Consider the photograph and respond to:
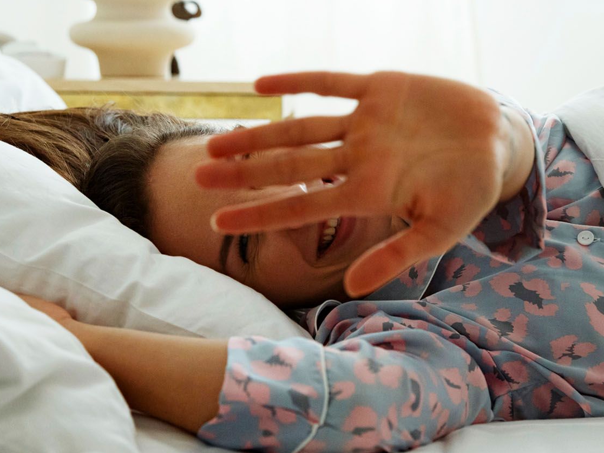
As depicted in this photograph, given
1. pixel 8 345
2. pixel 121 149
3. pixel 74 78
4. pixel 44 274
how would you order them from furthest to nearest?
1. pixel 74 78
2. pixel 121 149
3. pixel 44 274
4. pixel 8 345

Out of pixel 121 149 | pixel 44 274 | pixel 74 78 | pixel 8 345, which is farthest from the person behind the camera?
pixel 74 78

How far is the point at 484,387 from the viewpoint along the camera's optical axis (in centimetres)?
75

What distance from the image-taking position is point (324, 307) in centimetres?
89

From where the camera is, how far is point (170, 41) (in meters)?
1.97

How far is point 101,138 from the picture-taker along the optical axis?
1115 millimetres

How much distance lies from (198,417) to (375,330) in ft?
0.61

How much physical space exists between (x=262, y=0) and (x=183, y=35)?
89cm

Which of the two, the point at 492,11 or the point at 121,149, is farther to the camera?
the point at 492,11

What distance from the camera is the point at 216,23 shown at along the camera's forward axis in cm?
285

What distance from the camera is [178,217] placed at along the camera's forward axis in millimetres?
921

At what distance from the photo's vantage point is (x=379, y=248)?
0.56m

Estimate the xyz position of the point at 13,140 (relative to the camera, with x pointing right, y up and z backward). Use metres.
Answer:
(-0.33, 0.10, -0.99)

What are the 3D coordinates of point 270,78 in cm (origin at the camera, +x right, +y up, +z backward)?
(-2, 11, -63)

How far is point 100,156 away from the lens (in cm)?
102

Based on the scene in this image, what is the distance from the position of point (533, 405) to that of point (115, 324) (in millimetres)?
401

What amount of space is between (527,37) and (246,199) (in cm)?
215

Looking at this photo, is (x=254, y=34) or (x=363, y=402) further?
(x=254, y=34)

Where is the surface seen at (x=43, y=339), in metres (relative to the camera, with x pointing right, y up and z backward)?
(-0.18, -0.08, -0.61)

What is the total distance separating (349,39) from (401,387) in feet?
7.24

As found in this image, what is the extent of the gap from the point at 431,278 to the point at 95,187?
1.36 ft

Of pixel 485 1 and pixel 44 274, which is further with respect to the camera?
pixel 485 1

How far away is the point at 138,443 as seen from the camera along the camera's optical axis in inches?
25.8
